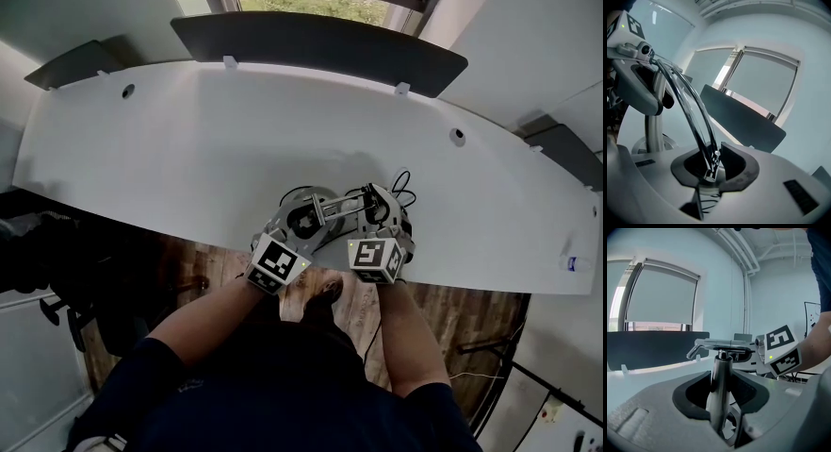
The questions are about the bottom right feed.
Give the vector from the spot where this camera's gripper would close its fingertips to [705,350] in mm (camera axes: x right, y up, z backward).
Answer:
(-141, -48, -493)

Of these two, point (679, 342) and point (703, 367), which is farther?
point (703, 367)

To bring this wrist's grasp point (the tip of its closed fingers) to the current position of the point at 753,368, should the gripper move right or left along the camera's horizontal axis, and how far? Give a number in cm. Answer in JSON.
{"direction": "right", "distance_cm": 5.8}

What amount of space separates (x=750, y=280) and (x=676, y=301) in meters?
2.105

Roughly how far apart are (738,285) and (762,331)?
1202 millimetres

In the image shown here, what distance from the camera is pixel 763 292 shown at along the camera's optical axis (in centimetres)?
127.6

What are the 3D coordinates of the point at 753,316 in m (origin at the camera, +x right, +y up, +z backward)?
(0.884, 0.619, -1.524)

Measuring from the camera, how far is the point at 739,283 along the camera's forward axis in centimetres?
116.4

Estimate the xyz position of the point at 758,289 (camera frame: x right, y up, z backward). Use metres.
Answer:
(1.065, 1.369, -1.336)

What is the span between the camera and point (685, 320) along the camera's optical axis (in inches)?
28.05

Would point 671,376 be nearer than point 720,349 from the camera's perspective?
No

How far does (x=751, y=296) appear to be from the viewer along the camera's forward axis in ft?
4.709

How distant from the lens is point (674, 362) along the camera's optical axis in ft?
1.382

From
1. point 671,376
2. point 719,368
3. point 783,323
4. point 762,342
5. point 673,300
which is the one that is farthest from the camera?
point 783,323

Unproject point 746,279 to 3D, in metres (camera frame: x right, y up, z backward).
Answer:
(0.706, 1.574, -1.270)

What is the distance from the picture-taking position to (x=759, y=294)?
4.418 feet

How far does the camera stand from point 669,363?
1.303 ft

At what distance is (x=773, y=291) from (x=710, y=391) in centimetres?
215.4

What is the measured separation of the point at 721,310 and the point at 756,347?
812mm

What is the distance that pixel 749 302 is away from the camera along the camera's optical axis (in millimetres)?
1373

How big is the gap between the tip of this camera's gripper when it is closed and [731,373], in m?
0.020

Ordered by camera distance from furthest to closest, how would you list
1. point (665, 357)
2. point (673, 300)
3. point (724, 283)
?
point (724, 283) → point (673, 300) → point (665, 357)

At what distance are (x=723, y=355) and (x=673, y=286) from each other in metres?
0.917

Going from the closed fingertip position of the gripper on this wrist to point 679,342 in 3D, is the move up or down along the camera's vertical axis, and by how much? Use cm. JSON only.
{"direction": "up", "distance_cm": 3.4}

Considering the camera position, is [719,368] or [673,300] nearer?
[719,368]

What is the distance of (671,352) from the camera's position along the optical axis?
0.407 m

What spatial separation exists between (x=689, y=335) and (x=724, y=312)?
616 millimetres
